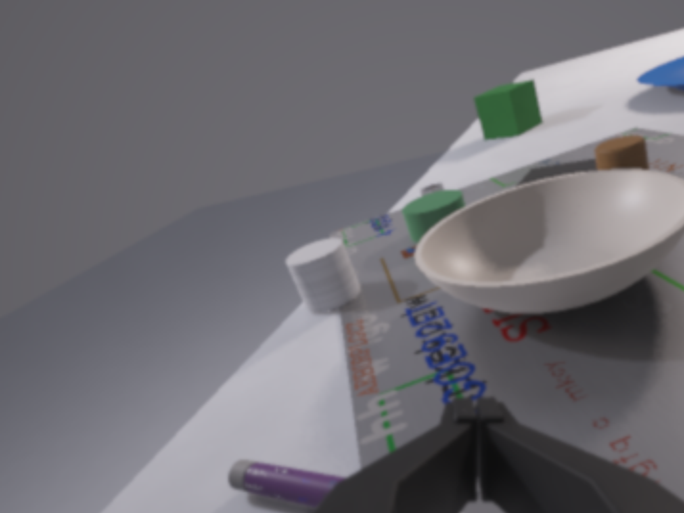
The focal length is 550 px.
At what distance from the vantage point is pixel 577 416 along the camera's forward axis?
16.5 centimetres

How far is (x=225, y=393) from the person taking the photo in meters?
0.275

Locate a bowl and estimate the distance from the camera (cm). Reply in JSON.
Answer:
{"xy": [558, 240], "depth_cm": 28.2}

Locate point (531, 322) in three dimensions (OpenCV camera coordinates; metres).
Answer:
(0.083, 0.029, 0.226)

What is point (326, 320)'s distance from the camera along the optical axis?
31.1cm

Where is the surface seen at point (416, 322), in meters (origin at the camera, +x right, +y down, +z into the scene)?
(0.038, 0.034, 0.266)

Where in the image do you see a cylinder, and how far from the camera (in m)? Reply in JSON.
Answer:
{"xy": [324, 274], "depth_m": 0.311}

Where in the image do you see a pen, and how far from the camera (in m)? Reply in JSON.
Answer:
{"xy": [288, 483], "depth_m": 0.177}

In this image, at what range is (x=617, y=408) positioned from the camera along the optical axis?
0.526 feet

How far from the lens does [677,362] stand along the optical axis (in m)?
0.168

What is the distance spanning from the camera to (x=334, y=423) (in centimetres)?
21.6

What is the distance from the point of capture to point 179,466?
23.1 cm

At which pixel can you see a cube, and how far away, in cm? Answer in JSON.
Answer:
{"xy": [508, 110], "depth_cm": 57.4}

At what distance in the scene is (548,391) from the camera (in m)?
0.181
